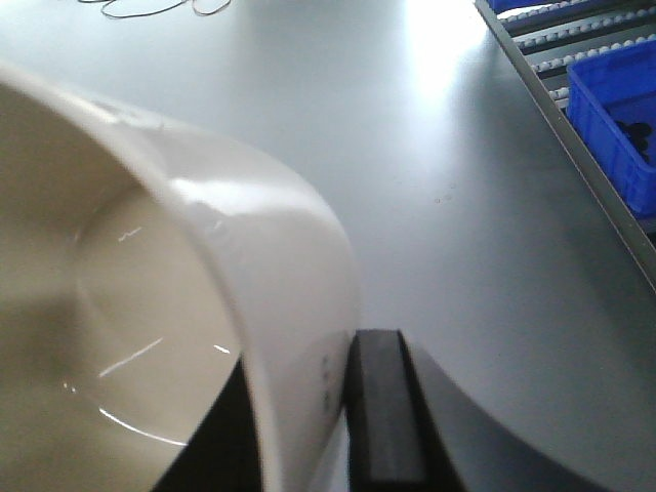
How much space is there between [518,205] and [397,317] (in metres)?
0.506

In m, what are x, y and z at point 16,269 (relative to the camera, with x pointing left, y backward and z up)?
(0.087, -0.144, -0.012)

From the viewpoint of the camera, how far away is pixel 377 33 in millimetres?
2156

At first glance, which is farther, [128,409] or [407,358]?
[128,409]

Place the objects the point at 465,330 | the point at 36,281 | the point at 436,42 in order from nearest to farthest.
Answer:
the point at 36,281 < the point at 465,330 < the point at 436,42

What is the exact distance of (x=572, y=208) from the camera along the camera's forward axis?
1.407 meters

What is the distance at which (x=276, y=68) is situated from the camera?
2065 millimetres

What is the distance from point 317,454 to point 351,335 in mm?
27

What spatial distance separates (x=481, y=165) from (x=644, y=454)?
86.9 cm

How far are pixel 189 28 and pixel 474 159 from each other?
1.537 m

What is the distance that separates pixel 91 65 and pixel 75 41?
0.279 m

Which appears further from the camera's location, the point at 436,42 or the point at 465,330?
the point at 436,42

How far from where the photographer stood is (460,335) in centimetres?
119.2

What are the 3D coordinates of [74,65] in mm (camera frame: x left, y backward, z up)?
(1113, -2264, 724)

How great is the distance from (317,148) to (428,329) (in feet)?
2.513

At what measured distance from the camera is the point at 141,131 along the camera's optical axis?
0.277 ft

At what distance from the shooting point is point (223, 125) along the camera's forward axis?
6.067 feet

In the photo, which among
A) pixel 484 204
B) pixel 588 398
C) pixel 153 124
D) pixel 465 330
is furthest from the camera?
pixel 484 204

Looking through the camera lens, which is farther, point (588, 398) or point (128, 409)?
point (588, 398)

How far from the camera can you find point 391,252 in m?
1.377

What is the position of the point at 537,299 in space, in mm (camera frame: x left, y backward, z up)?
(-516, -1231, -176)

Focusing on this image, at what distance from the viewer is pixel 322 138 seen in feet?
5.697

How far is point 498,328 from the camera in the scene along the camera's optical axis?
3.913ft
